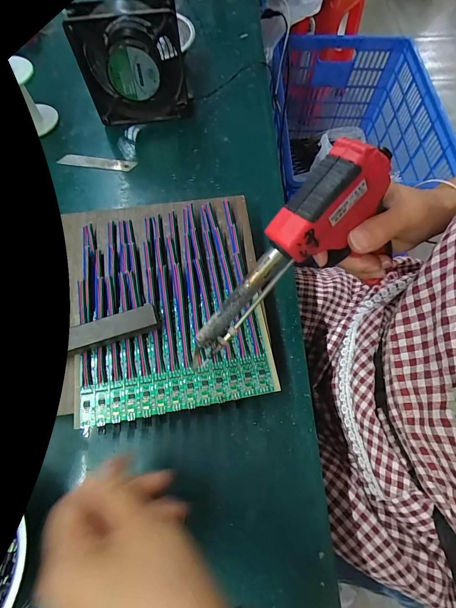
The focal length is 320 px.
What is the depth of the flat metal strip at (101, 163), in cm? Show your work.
Endpoints: (60, 159), (135, 167)
Physical size ≈ 9.7 cm
Size in the image = √((135 − 60)² + (167 − 159)²) = 75 px
Depth = focal length × physical size ÷ size in the image = 320 × 9.7 ÷ 75 = 41.4 cm
